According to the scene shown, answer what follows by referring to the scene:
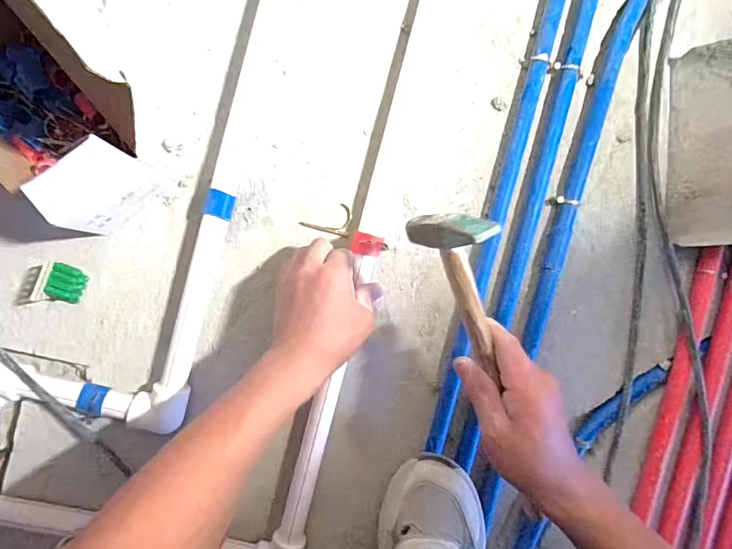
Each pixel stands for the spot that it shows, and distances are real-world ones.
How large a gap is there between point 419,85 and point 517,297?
0.260 metres

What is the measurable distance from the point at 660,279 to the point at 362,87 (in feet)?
1.348

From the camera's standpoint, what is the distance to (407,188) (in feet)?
1.526

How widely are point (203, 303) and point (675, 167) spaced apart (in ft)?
1.826

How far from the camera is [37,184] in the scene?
30.6 centimetres

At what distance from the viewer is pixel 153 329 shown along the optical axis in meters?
0.446

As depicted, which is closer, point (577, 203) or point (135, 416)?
point (135, 416)

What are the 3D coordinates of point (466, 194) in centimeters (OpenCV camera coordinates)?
(11.4, -9.1, 47.4)

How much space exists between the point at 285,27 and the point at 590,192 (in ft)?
1.275

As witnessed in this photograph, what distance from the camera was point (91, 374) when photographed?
442 millimetres

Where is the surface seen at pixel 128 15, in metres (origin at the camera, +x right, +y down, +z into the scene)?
(-0.250, -0.273, 0.437)

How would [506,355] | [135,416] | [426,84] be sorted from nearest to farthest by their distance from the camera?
[506,355], [135,416], [426,84]

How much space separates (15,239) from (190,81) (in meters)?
0.246

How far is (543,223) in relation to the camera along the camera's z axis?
0.478m

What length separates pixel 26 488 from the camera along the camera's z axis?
441 mm

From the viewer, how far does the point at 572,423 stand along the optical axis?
19.76 inches

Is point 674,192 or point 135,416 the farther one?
point 674,192

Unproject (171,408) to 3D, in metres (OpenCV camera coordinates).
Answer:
(-0.198, 0.137, 0.422)

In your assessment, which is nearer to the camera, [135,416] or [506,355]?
[506,355]

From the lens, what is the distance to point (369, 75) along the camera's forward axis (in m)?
0.461

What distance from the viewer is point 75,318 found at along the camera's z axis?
1.450 feet

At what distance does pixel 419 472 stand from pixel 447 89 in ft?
1.358

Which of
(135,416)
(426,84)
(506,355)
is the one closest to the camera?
(506,355)
